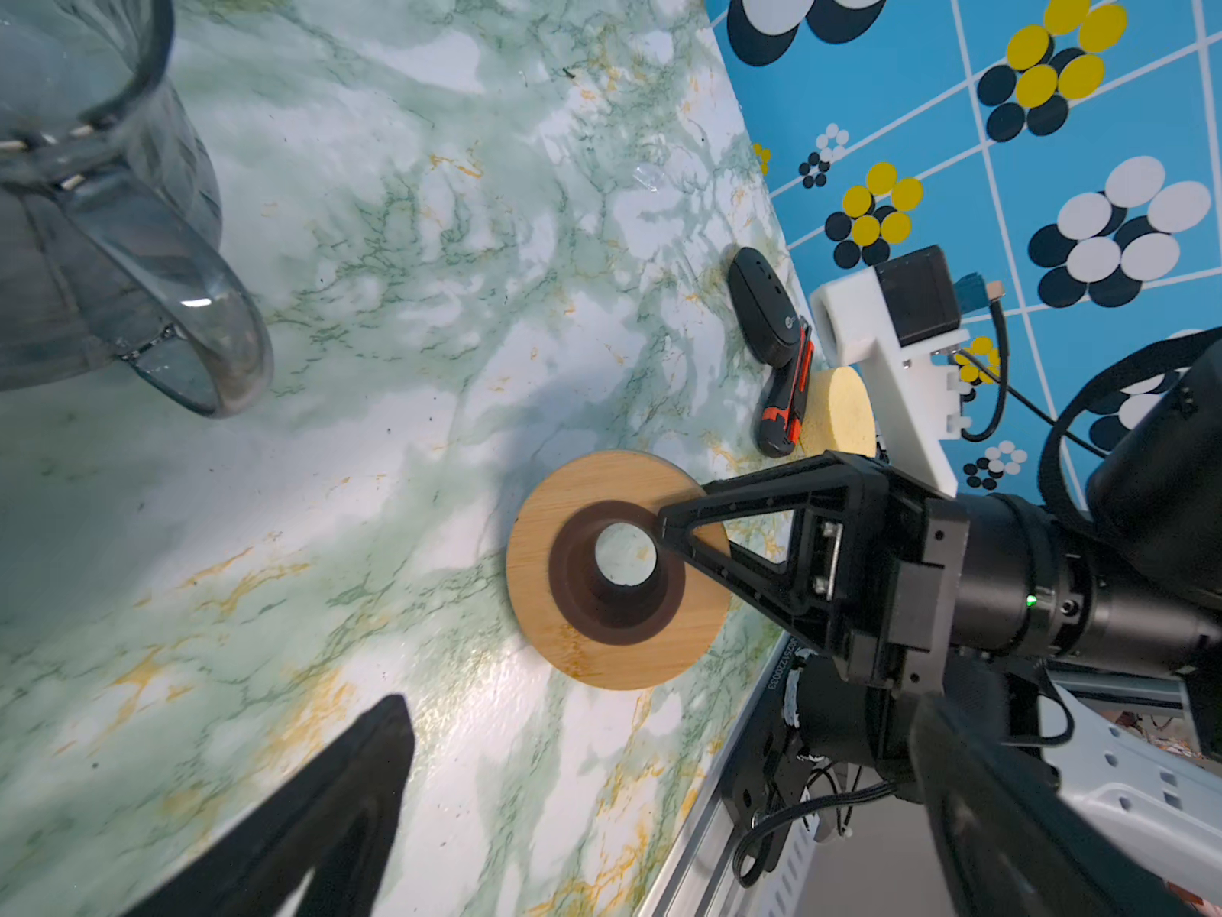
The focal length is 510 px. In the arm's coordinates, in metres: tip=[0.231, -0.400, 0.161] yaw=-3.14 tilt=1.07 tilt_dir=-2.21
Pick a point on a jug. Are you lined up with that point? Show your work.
Jug: pixel (59, 269)
Spot straight below the gripper: (358, 665)
Error right in the picture ≈ -0.093 m
Error up in the picture ≈ 0.084 m
Picture right, in the arm's axes = (cos(yaw), sin(yaw)) = (cos(-3.14), sin(-3.14)) = (-1.000, -0.002)
Picture up, in the arm's axes = (-sin(yaw), cos(yaw)) = (0.002, -1.000)
Move = error right × picture right + error up × picture up = -0.093 × (-1.000, -0.002) + 0.084 × (0.002, -1.000) = (0.093, -0.084) m
Target = tip + move = (0.231, -0.400) + (0.093, -0.084) = (0.324, -0.484) m
Distance to move = √(0.093² + (-0.084)²) = 0.125 m
Lined up (within 0.02 m)? 0.125 ≥ 0.02, so no
